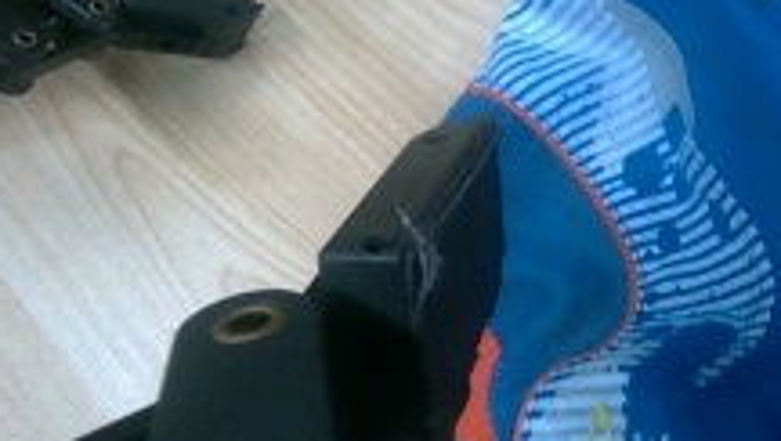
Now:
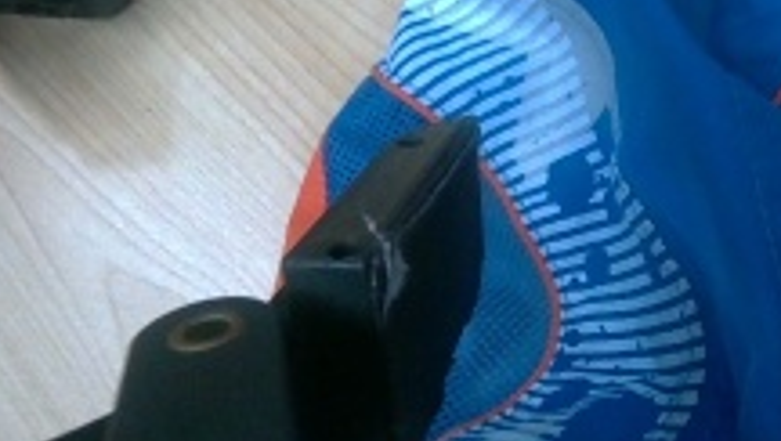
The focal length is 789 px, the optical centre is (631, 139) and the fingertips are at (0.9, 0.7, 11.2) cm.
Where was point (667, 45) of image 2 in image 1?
[731, 49]
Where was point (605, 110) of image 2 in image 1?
[674, 107]
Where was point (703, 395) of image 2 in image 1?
[771, 329]
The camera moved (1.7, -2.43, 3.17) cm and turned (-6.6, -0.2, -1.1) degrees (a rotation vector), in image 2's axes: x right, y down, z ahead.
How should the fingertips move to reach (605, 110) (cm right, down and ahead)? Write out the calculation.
Same point in image 1: (674, 107)
Lens distortion: small
With the camera's turn undone = (674, 107) rotated by (6.6, 0.2, 1.1) degrees = (679, 16)
Shift in y = 16 - 110 = -94 px
Pixels from centre = 16 - 139 = -123 px
Depth = (focal length * move down - pixels from centre * move ahead) / shift = (789 * (-2.43) - (-123) * 3.17) / (-94) = (-1917.27 - (-389.91)) / (-94) = -1527.36 / (-94) = 16.2 cm
Right of the camera = (x - centre x) * depth / focal length = (605 - 631) * 16.2 / 789 = -0.5 cm
Down from the camera = (y - centre y) * depth / focal length = (110 - 139) * 16.2 / 789 = -0.6 cm
From the fingertips = (right, down, depth) - fingertips = (-0.5, -0.6, 16.2) - (0.9, 0.7, 11.2) = (-1.4, -1.3, 5.0) cm
Between the fingers? no
